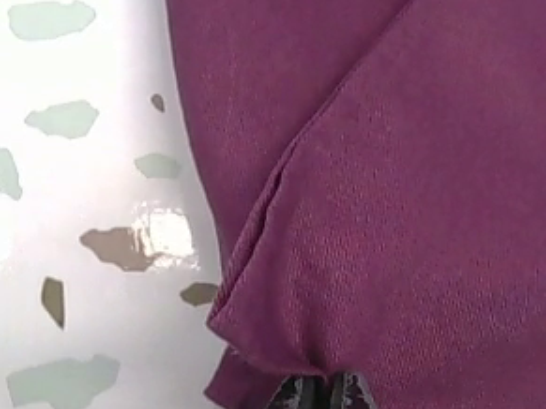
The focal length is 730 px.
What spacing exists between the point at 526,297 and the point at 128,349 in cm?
10.3

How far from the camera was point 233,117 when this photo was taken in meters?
0.195

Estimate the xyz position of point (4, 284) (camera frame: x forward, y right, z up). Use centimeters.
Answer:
(18.7, -6.5, -2.0)

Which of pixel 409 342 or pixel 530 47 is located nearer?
pixel 409 342

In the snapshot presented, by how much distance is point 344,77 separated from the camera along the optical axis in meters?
0.197

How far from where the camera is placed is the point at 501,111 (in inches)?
7.71

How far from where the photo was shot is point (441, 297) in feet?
0.593

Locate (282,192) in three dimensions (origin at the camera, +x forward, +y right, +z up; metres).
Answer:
(0.183, 0.003, 0.003)

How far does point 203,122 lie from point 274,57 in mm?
26

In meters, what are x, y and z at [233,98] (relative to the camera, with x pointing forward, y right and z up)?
(0.196, -0.010, 0.027)

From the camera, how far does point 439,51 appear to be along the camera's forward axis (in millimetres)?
197

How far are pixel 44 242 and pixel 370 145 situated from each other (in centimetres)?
8.5

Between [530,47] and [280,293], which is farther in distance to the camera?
[530,47]

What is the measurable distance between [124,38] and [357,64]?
2.41 inches

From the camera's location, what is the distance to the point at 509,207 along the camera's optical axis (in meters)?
0.190

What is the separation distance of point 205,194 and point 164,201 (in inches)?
0.42

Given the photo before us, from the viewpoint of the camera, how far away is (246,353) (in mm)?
176

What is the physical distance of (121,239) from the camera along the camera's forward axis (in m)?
0.193

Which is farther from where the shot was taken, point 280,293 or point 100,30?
point 100,30

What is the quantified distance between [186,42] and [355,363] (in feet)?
0.308

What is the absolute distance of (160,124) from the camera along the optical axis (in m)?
0.199
